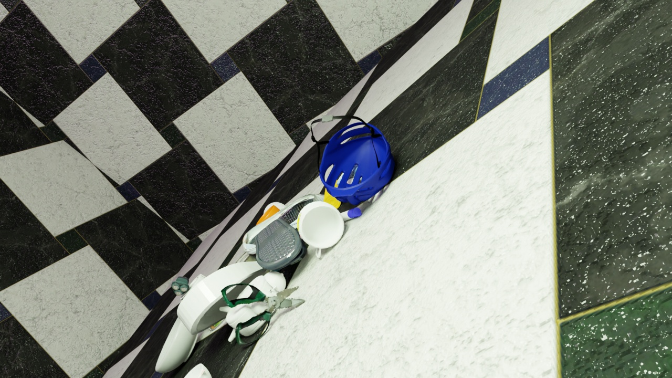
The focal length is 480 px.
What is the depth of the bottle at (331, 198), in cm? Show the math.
Edges: (324, 191), (340, 206)
True size across the line of sight ≈ 5.5 cm
Size in the image = √((340 - 324)² + (206 - 191)²) = 22 px
Distance = focal length × true size / size in the image = 480 × 5.5 / 22 = 120.0 cm
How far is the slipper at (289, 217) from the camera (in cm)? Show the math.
Edges: (246, 252), (319, 194)
True size across the line of sight ≈ 24.9 cm
Size in the image = √((319 - 246)² + (252 - 194)²) = 93 px
Distance = focal length × true size / size in the image = 480 × 24.9 / 93 = 128.5 cm
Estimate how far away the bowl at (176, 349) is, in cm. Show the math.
Edges: (181, 320), (156, 371)
True size across the line of sight ≈ 15.8 cm
Size in the image = √((181 - 156)² + (371 - 320)²) = 57 px
Distance = focal length × true size / size in the image = 480 × 15.8 / 57 = 133.1 cm
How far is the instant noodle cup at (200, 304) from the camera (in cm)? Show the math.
Edges: (200, 275), (200, 332)
True size across the line of sight ≈ 16.0 cm
Size in the image = 332 - 275 = 57 px
Distance = focal length × true size / size in the image = 480 × 16.0 / 57 = 134.7 cm
